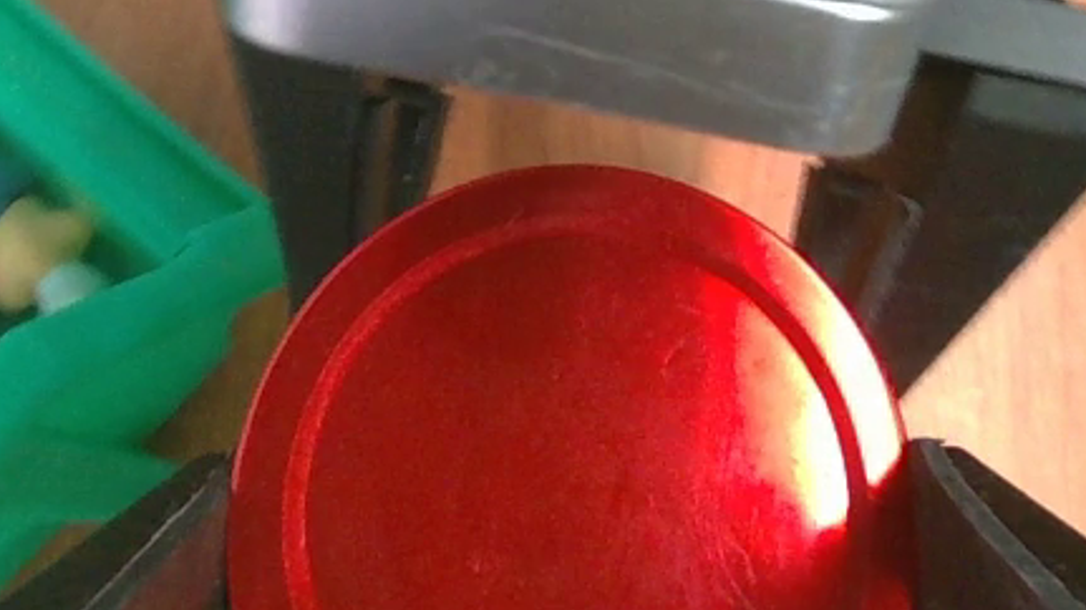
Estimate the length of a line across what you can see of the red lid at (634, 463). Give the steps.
True size ≈ 5.9 cm
Endpoints: (238, 463), (898, 463)
Size in pixels = 898 − 238 = 660 px
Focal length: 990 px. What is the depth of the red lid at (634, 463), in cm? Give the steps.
Distance from the camera = focal length × true size / size in pixels = 990 × 5.9 / 660 = 8.8 cm
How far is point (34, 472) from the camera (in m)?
0.143
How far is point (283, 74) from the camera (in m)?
0.113
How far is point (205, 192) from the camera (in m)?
0.183
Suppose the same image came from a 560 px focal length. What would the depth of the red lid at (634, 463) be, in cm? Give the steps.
Distance from the camera = focal length × true size / size in pixels = 560 × 5.9 / 660 = 5.0 cm
